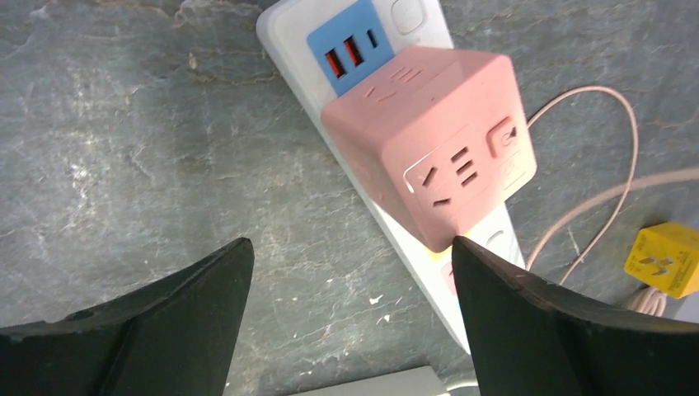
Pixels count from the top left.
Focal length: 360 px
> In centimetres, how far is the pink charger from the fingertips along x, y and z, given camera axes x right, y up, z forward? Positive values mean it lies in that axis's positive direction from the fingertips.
(2.5, 4.2, -3.1)
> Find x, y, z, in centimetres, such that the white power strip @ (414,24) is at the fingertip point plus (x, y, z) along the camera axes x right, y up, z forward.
(2.9, 10.0, 1.5)
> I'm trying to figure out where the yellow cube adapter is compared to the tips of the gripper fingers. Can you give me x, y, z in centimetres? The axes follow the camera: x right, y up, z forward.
(34.1, -4.6, 23.9)
